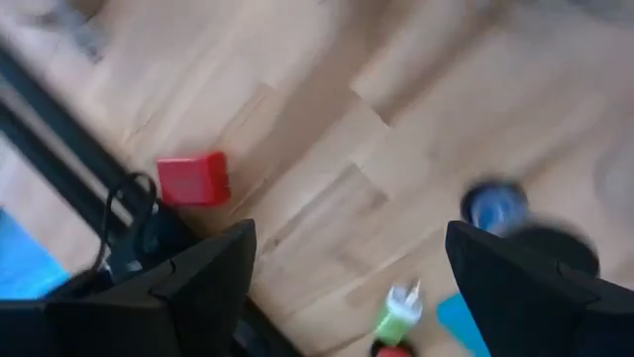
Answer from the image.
Find the depth of the blue-topped cylinder at [492, 206]. (in mm) No need to be exact. Reply in plain English. Close to 223 millimeters.
Please compare the red block at [193, 178] and the surface at [605, 22] and say which is nearer to the camera. Reply in plain English. That would be the surface at [605, 22].
How far into the scene is the surface at [349, 332], counting from the camera, in mm? No need to be exact. Reply in plain English. Depth: 310 millimeters.
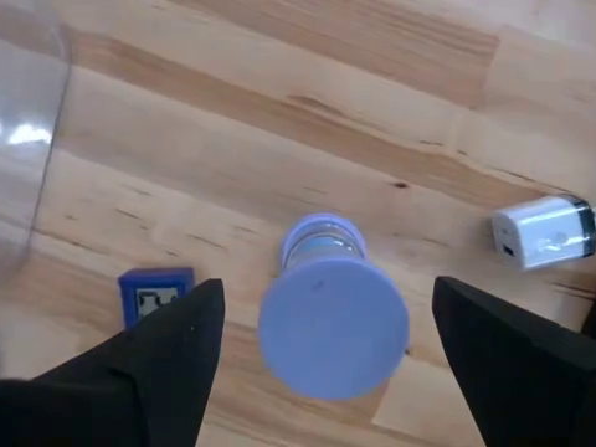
Find the depth of the surface at [514, 316]. (in mm) No need to be exact. Reply in plain English. Close to 80 millimeters.
Please compare the surface at [185, 112] and the lilac cylinder at [333, 314] and say which is nearer to the camera. Reply in plain English. That would be the lilac cylinder at [333, 314].
How far into the scene is the surface at [181, 217], counting from the camera, in mm? No need to be exact. Reply in plain English. Depth: 211 millimeters.
